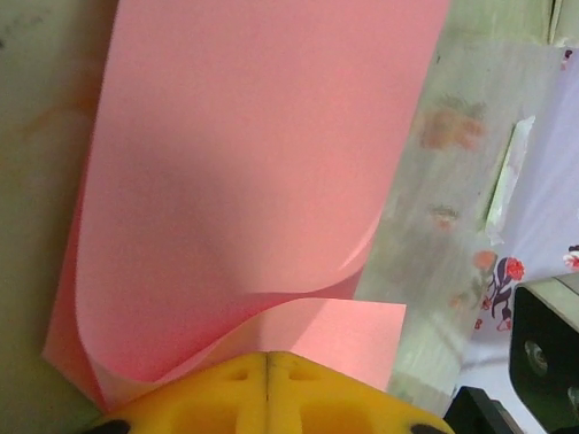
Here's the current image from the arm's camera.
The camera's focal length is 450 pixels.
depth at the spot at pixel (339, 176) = 4 inches
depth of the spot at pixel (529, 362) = 5 inches
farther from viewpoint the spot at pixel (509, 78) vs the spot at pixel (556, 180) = the spot at pixel (556, 180)
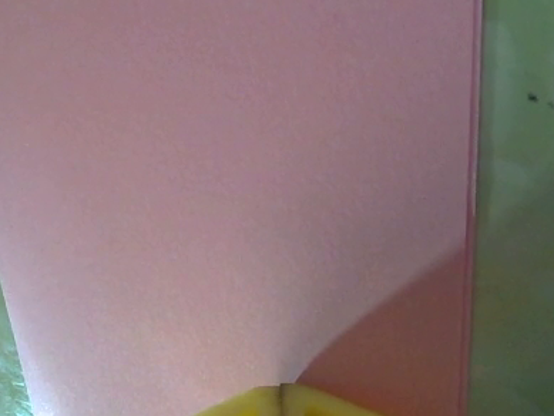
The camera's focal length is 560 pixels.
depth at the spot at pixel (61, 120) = 4 inches
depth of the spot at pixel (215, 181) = 3 inches
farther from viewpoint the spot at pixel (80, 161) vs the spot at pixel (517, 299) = the spot at pixel (80, 161)
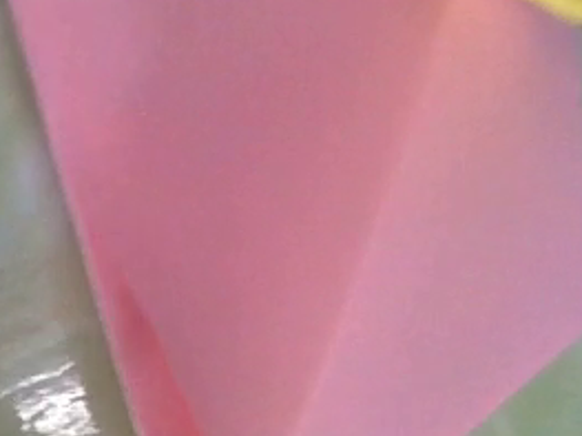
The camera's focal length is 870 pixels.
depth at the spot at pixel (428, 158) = 5 inches
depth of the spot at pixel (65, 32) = 3 inches
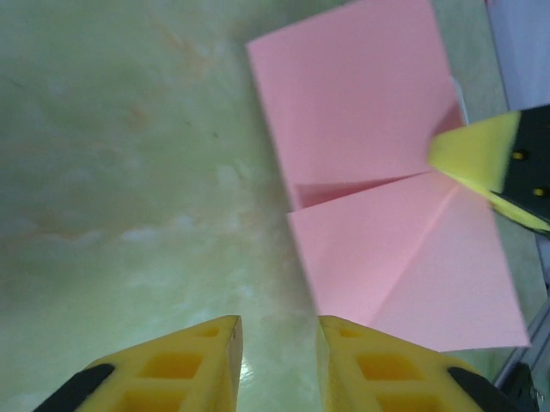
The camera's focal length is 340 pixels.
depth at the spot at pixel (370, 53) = 7 inches
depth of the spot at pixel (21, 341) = 5 inches
